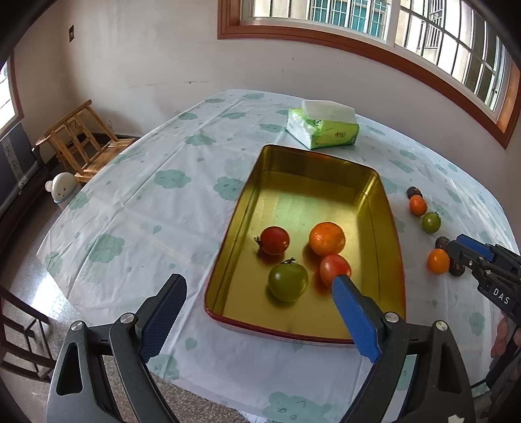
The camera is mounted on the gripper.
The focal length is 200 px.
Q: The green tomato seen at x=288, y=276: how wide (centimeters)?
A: 4 cm.
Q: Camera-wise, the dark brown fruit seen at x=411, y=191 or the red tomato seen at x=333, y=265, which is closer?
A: The red tomato.
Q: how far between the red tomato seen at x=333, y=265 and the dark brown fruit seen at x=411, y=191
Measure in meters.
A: 0.25 m.
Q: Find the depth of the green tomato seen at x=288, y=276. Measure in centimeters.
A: 17 cm.
